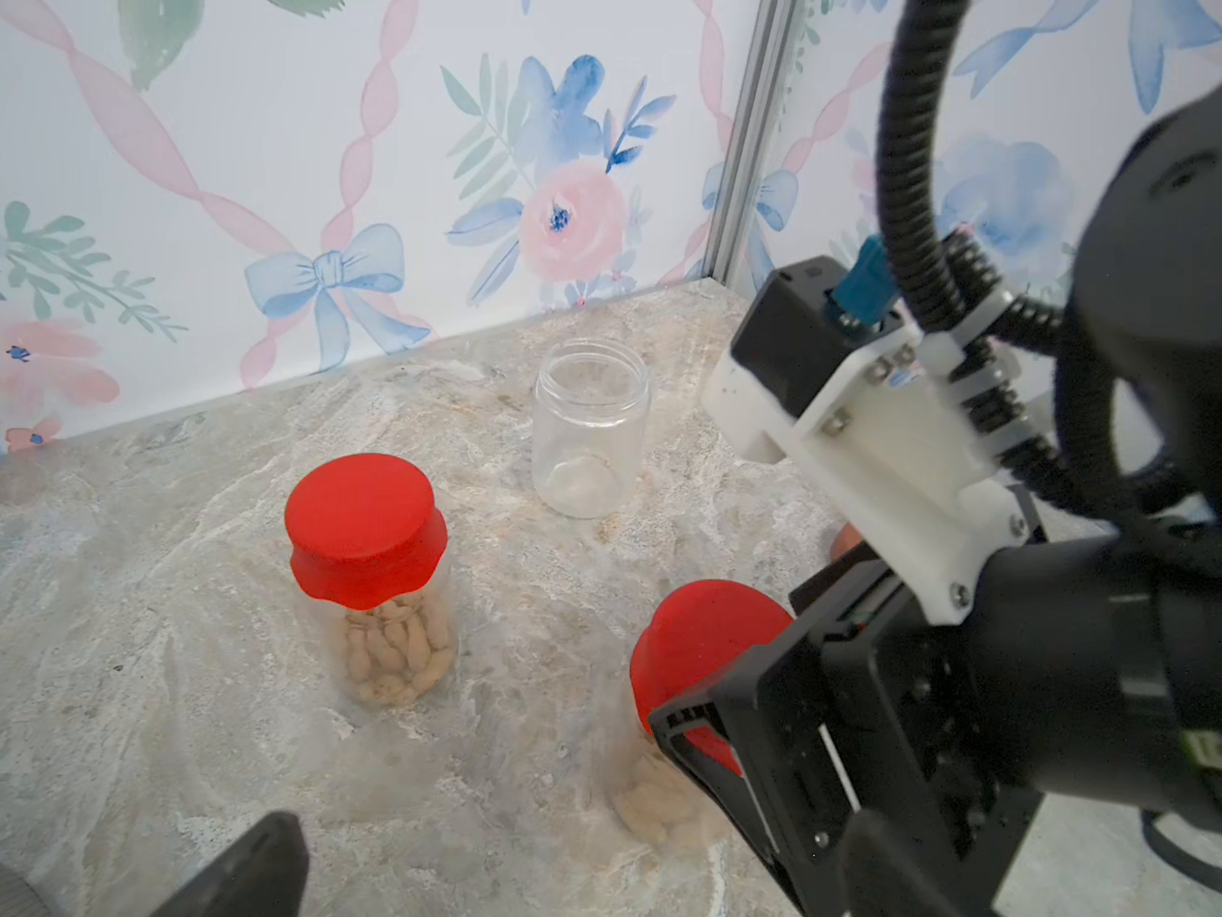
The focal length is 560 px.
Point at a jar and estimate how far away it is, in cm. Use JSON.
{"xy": [366, 526], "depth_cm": 24.4}
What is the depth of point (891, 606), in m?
0.138
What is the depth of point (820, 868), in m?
0.137
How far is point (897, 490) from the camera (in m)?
0.147
